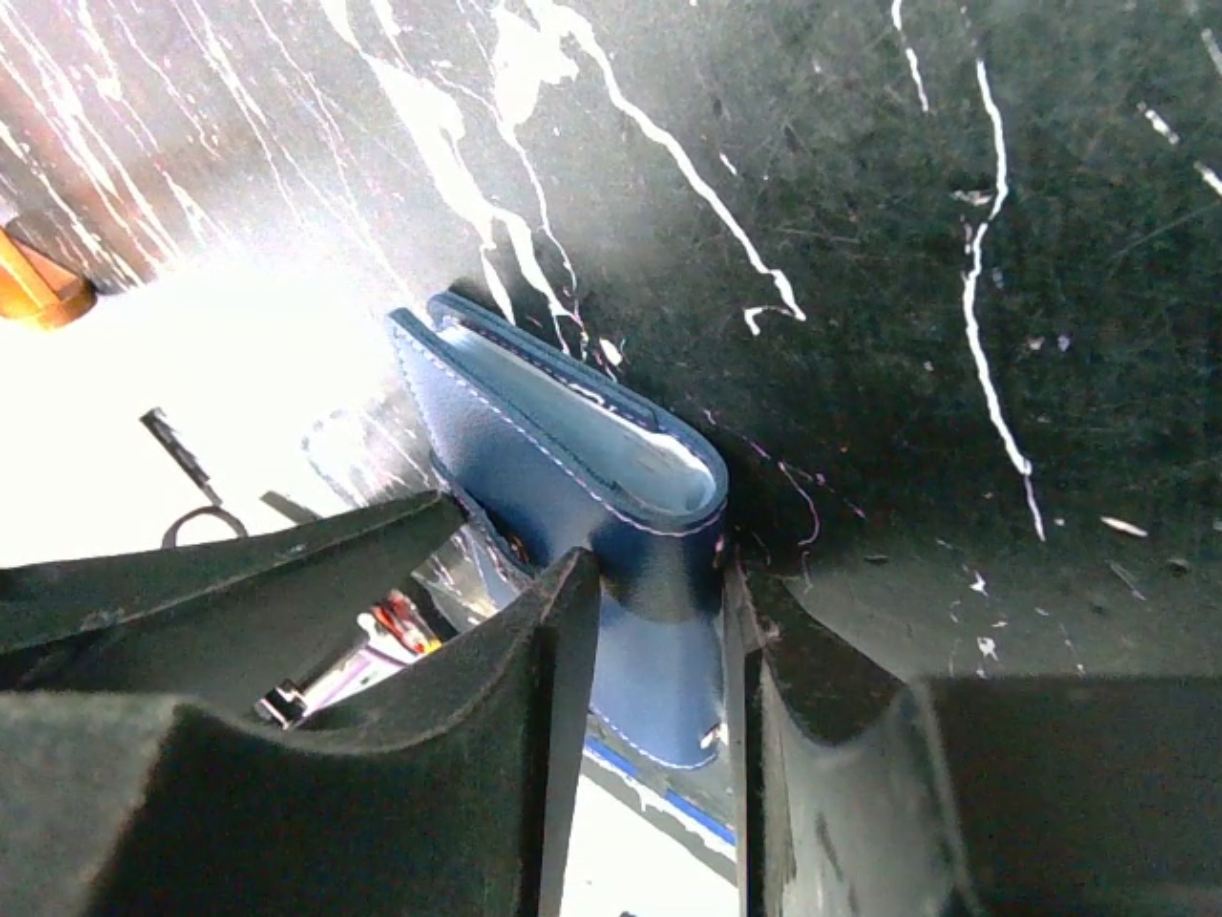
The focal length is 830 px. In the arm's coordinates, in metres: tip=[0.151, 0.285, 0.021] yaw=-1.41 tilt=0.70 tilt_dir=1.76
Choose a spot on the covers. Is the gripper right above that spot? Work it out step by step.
Covers: at (520, 440)
Where the gripper would land: (656, 564)
Gap right in the picture ≈ -0.025 m
Gap up in the picture ≈ 0.020 m
Picture right, in the arm's axes = (cos(yaw), sin(yaw)) = (cos(-1.41), sin(-1.41)) = (0.160, -0.987)
Picture up, in the arm's axes = (-sin(yaw), cos(yaw)) = (0.987, 0.160)
Move = gap right * picture right + gap up * picture up = -0.025 * (0.160, -0.987) + 0.020 * (0.987, 0.160) = (0.016, 0.028) m
New position = tip + move = (0.151, 0.285) + (0.016, 0.028) = (0.167, 0.313) m
Distance to move = sqrt(0.016^2 + 0.028^2) = 0.032 m
Lined up (within 0.02 m)? 0.032 >= 0.02, so no
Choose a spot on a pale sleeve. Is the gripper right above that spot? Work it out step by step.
Pale sleeve: at (657, 465)
Where the gripper would land: (656, 564)
Gap right in the picture ≈ -0.001 m
Gap up in the picture ≈ 0.024 m
Picture right, in the arm's axes = (cos(yaw), sin(yaw)) = (cos(-1.41), sin(-1.41)) = (0.160, -0.987)
Picture up, in the arm's axes = (-sin(yaw), cos(yaw)) = (0.987, 0.160)
Move = gap right * picture right + gap up * picture up = -0.001 * (0.160, -0.987) + 0.024 * (0.987, 0.160) = (0.024, 0.005) m
New position = tip + move = (0.151, 0.285) + (0.024, 0.005) = (0.175, 0.290) m
Distance to move = sqrt(0.024^2 + 0.005^2) = 0.025 m
Lined up (within 0.02 m)? 0.025 >= 0.02, so no
